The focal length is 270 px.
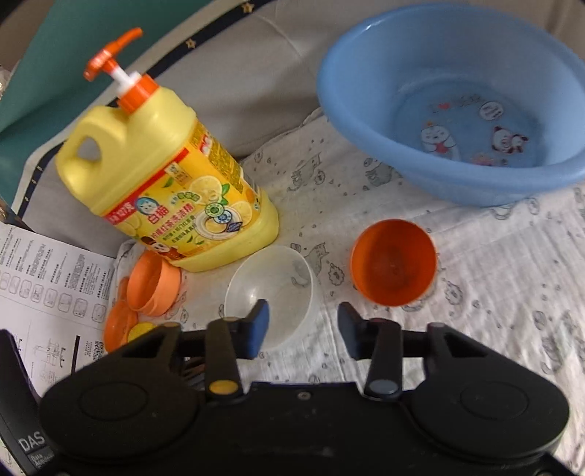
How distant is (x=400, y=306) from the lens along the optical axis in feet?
0.665

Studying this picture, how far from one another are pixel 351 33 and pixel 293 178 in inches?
7.10

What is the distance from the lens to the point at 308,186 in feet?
0.994

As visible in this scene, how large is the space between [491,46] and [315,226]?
0.298m

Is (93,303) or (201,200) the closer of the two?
(201,200)

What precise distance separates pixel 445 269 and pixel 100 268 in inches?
26.29

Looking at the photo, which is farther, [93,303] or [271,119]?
[93,303]

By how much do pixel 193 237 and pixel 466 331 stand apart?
0.258m

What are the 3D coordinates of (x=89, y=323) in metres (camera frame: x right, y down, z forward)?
(-0.447, 0.170, 0.419)

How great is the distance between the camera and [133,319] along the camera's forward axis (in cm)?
33.4

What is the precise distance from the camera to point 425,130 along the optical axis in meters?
0.255

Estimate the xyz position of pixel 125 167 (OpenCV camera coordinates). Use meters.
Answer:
(-0.142, -0.060, 0.178)

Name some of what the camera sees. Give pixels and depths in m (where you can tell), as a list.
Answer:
- big blue basin (457, 106): 0.247 m
- clear bowl (271, 297)
- printed paper sheet (48, 293)
- small orange bowl (393, 262): 0.212 m

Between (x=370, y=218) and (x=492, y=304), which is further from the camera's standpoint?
(x=370, y=218)

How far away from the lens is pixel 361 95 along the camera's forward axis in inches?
9.44

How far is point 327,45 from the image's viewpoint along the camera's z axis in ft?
0.859

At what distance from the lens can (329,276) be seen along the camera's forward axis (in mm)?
241

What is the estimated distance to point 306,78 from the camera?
0.286m
